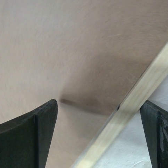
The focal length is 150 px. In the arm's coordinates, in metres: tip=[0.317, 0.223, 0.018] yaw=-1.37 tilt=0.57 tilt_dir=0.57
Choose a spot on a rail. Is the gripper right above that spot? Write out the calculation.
Rail: pixel (158, 67)
Spot straight below the gripper: (99, 100)
Offset right in the image ≈ 0.052 m
Offset up in the image ≈ 0.037 m
Image right, in the arm's axes = (cos(yaw), sin(yaw)) = (cos(-1.37), sin(-1.37)) = (0.199, -0.980)
Image up, in the arm's axes = (-sin(yaw), cos(yaw)) = (0.980, 0.199)
Move = offset right * image right + offset up * image up = 0.052 * (0.199, -0.980) + 0.037 * (0.980, 0.199) = (0.047, -0.044) m
Target = tip + move = (0.317, 0.223) + (0.047, -0.044) = (0.364, 0.179) m
Length of the move = sqrt(0.047^2 + (-0.044)^2) = 0.064 m
Lined up (within 0.02 m)? 0.064 >= 0.02, so no
